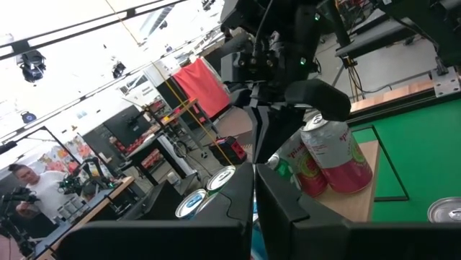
Question: Suppose the image is mirrored across its vertical midline. Is the pale can at 327,136 then left or right of centre?
Answer: left

Question: Trimming the picture strip by strip from its top, does the green can at 217,180 survive longer than the pale can at 327,136?
Answer: yes

Question: If the green can at 217,180 and the pale can at 327,136 were both pushed rightward across the camera's view, which of the green can at 217,180 or the pale can at 327,136 would be in the lead?
Answer: the pale can

Question: Suppose the green can at 217,180 was accidentally set down in the silver can at 444,211's spot. To return it, should it go right or left in this view?
Answer: left

